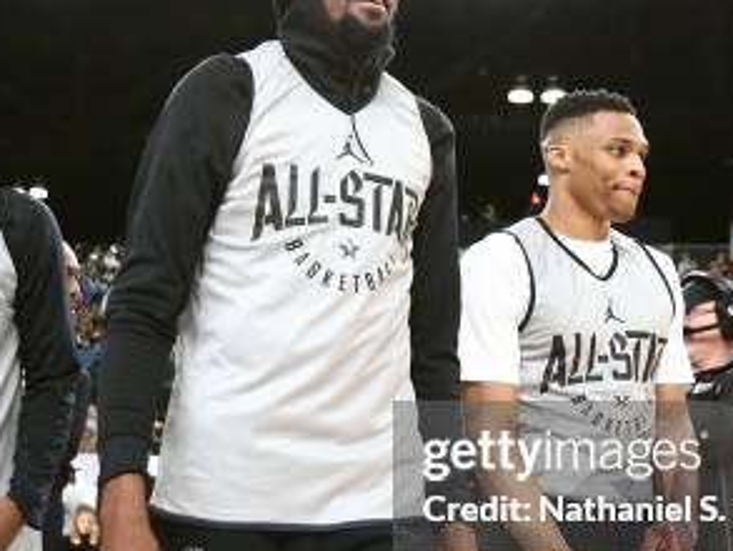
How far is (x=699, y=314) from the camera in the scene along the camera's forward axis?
149 inches

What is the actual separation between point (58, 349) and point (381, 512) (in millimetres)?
858

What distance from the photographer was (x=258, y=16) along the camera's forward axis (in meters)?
15.3

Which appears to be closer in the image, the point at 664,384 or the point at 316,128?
the point at 316,128

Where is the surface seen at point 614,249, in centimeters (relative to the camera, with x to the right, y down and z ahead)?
(54, -6, 279)

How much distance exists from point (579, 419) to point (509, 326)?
0.26 meters

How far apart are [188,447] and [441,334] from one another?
1.57 feet

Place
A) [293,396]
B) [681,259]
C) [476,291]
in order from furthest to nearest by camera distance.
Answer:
[681,259]
[476,291]
[293,396]

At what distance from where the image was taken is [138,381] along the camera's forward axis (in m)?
1.71

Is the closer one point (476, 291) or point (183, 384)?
point (183, 384)

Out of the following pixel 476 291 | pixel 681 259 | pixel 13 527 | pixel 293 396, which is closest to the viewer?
pixel 293 396

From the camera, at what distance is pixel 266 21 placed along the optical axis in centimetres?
1551

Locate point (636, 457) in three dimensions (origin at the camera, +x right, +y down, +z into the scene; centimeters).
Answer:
(55, 37, 262)

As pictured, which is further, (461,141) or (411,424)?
(461,141)

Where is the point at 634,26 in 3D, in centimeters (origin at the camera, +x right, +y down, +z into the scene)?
(321, -300, 1555)

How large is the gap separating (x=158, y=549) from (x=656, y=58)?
1555 cm

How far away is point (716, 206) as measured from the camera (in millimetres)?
22154

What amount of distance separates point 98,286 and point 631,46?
871 centimetres

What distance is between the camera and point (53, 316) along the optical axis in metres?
2.35

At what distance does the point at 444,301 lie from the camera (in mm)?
2032

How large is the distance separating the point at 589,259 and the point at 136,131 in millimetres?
15875

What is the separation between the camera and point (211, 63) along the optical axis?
6.28 ft

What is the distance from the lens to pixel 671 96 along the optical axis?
57.4 ft
